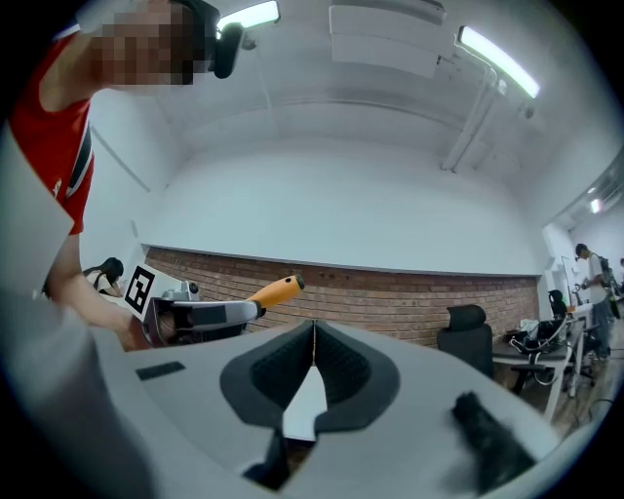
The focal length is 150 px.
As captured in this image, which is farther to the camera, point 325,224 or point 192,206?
point 192,206

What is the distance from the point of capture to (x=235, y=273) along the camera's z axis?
1176 millimetres

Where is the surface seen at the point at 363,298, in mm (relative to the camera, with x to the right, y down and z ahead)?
(370, 368, 1029)

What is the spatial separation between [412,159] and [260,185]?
182.9 cm

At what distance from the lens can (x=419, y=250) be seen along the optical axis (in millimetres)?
998

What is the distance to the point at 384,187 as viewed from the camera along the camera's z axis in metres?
1.27

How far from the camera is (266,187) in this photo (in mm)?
1339

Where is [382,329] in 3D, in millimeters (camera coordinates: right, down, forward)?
(500, 583, 927)

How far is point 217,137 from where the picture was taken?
1650mm

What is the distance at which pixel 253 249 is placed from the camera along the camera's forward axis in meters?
1.09

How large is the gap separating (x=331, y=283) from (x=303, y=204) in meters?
0.69

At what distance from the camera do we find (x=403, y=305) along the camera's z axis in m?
0.98

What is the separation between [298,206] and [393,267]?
0.89 metres

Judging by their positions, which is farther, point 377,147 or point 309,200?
point 377,147

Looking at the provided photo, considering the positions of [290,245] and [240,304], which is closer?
[240,304]

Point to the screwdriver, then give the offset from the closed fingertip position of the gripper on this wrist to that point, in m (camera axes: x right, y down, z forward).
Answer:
[276,288], offset (-0.038, -0.005, 0.066)

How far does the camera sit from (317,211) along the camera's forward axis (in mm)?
1188

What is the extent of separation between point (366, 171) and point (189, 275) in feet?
6.79
